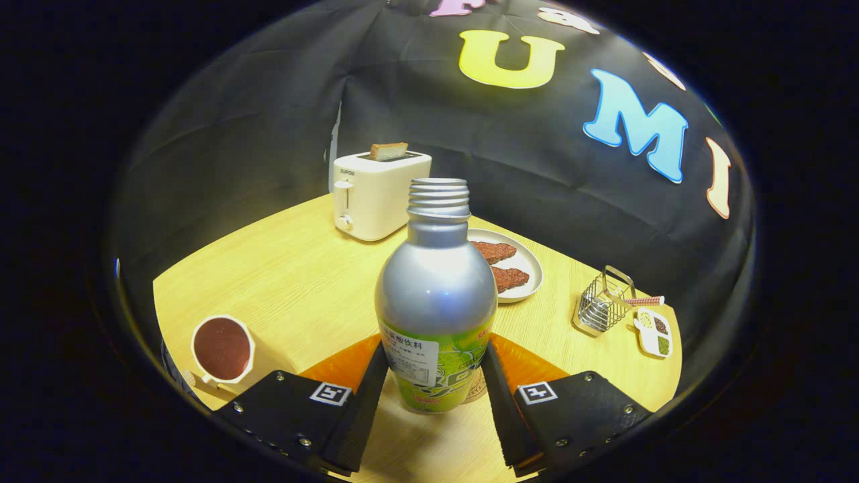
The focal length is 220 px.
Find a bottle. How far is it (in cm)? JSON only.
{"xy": [436, 302], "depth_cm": 8.6}
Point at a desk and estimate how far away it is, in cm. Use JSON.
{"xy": [295, 282], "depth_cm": 31.5}
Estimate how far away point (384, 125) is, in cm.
63.9
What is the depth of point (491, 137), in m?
0.506
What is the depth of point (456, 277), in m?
0.090
